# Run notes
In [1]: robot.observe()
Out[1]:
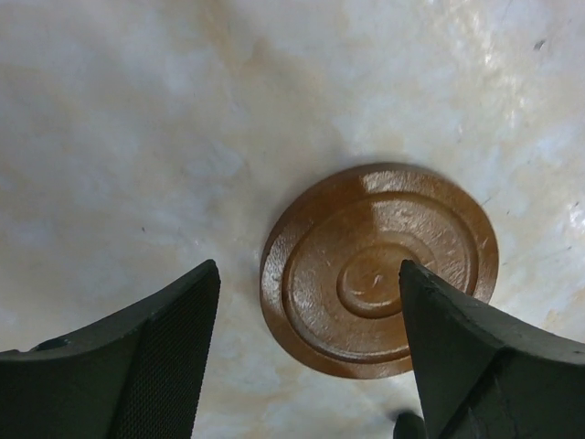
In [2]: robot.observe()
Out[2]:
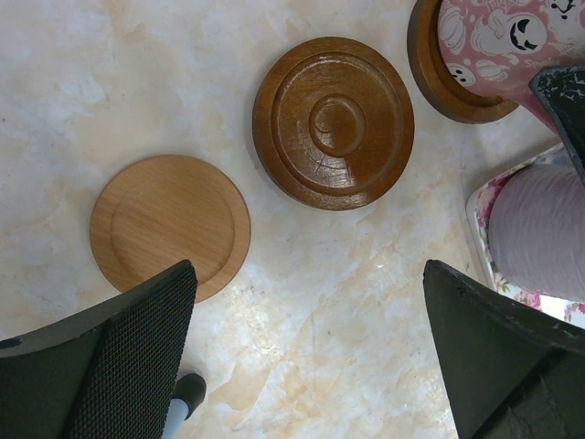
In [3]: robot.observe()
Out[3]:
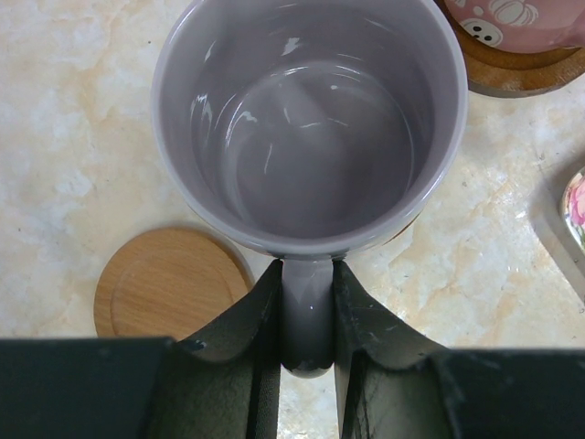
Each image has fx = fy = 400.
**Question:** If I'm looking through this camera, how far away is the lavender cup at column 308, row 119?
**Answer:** 161 millimeters.

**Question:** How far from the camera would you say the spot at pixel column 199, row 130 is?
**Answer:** 144 millimeters.

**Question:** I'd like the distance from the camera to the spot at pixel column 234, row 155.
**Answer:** 161 millimeters.

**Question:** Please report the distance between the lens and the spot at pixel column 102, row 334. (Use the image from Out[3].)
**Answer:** 221 millimeters.

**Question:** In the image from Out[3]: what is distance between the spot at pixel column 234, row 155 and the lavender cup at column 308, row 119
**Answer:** 34 millimeters.

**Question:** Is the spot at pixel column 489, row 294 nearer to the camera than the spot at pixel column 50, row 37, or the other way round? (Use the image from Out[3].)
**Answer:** The spot at pixel column 489, row 294.

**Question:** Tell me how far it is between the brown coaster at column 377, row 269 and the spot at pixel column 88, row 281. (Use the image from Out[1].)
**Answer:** 129 millimeters.

